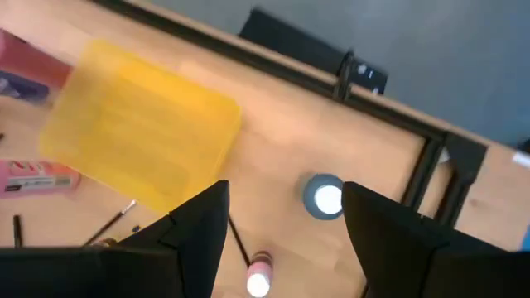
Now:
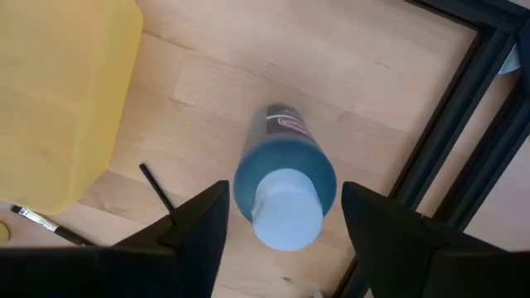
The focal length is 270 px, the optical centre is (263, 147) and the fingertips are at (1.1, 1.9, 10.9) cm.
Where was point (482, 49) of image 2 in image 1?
[427, 149]
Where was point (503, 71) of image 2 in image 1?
[441, 161]
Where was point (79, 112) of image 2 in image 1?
[191, 171]
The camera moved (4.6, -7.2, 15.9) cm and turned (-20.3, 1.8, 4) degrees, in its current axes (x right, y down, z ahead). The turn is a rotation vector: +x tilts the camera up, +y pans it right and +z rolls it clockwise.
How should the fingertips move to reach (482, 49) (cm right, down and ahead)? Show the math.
Match in image 1: (427, 149)
Lens distortion: small
Corrected for the turn = (427, 149) rotated by (20.3, -1.8, -4) degrees = (423, 38)
Disparity in x = 423 - 482 = -59 px
Pixels from centre = 423 - 263 = 160 px
Depth = (focal length * move right - pixels from centre * move ahead) / disparity = (270 * 4.6 - 160 * 15.9) / (-59) = (1242 - 2544) / (-59) = -1302 / (-59) = 22.1 cm
Right of the camera: about 18.2 cm
Down from the camera: about -8.1 cm
From the fingertips = (right, down, depth) - fingertips = (18.2, -8.1, 22.1) - (1.1, 1.9, 10.9) = (17.1, -10.0, 11.2) cm
Would closing now pinch that exact spot? no
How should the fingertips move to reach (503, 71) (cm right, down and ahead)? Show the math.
Match in image 1: (441, 161)
Lens distortion: small
Corrected for the turn = (441, 161) rotated by (20.3, -1.8, -4) degrees = (435, 51)
Disparity in x = 435 - 503 = -68 px
Pixels from centre = 435 - 263 = 172 px
Depth = (focal length * move right - pixels from centre * move ahead) / disparity = (270 * 4.6 - 172 * 15.9) / (-68) = (1242 - 2734.8) / (-68) = -1492.8 / (-68) = 22.0 cm
Right of the camera: about 19.8 cm
Down from the camera: about -6.2 cm
From the fingertips = (right, down, depth) - fingertips = (19.8, -6.2, 22.0) - (1.1, 1.9, 10.9) = (18.7, -8.1, 11.1) cm
Would closing now pinch that exact spot? no
